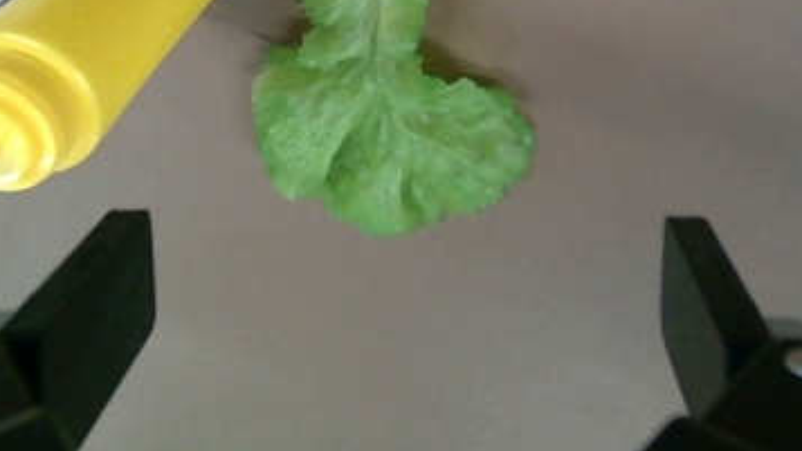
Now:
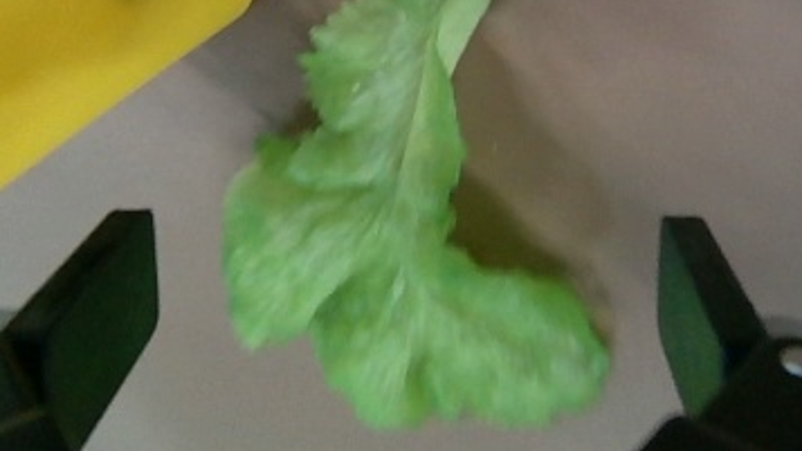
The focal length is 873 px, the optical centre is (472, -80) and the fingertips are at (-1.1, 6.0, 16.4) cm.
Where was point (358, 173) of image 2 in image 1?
[347, 51]
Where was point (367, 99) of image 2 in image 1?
out of view
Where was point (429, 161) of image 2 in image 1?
[400, 19]
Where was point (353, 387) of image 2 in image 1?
[367, 207]
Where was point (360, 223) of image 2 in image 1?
[353, 87]
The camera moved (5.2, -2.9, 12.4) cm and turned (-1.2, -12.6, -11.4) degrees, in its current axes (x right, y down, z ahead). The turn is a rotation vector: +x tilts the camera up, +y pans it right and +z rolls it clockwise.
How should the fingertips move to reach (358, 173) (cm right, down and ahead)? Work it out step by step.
Match in image 1: (347, 51)
Lens distortion: small
Without the rotation = (347, 51) rotated by (1.2, 12.6, 11.4) degrees = (517, 23)
Shift in x = 517 - 358 = 159 px
Pixels from centre = 517 - 472 = 45 px
Depth = (focal length · move right - pixels from centre · move ahead) / shift = (873 · 5.2 - 45 · 12.4) / 159 = (4539.6 - 558) / 159 = 3981.6 / 159 = 25.0 cm
Right of the camera = (x - centre x) · depth / focal length = (358 - 472) · 25.0 / 873 = -3.3 cm
Down from the camera = (y - centre y) · depth / focal length = (173 - (-80)) · 25.0 / 873 = 7.2 cm
From the fingertips = (right, down, depth) - fingertips = (-3.3, 7.2, 25.0) - (-1.1, 6.0, 16.4) = (-2.2, 1.2, 8.6) cm
Between the fingers? no
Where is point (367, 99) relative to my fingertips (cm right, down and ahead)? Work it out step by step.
Match in image 1: out of view, so can't triangulate
Depth ≈ 23.9 cm
Right of the camera = (x - centre x) · depth / focal length = (367 - 472) · 23.9 / 873 = -2.9 cm
Down from the camera = (y - centre y) · depth / focal length = (99 - (-80)) · 23.9 / 873 = 4.9 cm
From the fingertips = (right, down, depth) - fingertips = (-2.9, 4.9, 23.9) - (-1.1, 6.0, 16.4) = (-1.8, -1.1, 7.5) cm
Between the fingers? no
